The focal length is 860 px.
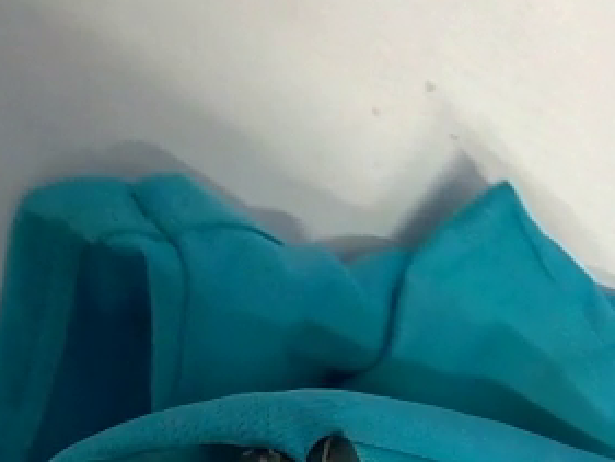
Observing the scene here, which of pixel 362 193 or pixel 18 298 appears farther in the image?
pixel 362 193

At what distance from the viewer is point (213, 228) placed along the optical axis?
171 mm

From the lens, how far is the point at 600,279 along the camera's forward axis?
272 millimetres

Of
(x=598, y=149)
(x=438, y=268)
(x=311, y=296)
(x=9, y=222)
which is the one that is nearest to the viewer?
(x=9, y=222)

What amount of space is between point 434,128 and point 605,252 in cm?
9.3

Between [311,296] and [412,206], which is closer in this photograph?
[311,296]

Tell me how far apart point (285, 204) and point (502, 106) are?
64mm

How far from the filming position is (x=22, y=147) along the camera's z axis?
0.154 m

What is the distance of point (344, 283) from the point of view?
0.628 ft

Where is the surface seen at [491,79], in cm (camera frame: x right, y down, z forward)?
(4.4, -3.6, 21.1)

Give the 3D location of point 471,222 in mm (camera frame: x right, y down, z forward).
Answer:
(39, -2, 207)

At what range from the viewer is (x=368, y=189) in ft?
0.663

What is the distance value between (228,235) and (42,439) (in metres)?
0.055

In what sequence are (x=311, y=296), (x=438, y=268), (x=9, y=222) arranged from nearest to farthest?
(x=9, y=222)
(x=311, y=296)
(x=438, y=268)

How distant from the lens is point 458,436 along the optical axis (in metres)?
0.190

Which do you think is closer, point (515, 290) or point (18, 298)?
point (18, 298)

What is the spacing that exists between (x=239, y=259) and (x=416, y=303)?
0.053 meters

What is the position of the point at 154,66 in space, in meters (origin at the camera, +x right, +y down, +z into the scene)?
(-0.028, -0.029, 0.162)

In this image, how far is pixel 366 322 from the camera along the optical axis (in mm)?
198

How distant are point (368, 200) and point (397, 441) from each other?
58 millimetres

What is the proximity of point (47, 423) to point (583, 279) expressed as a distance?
141 mm

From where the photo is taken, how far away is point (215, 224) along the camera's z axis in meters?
0.172

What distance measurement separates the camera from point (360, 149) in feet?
0.645
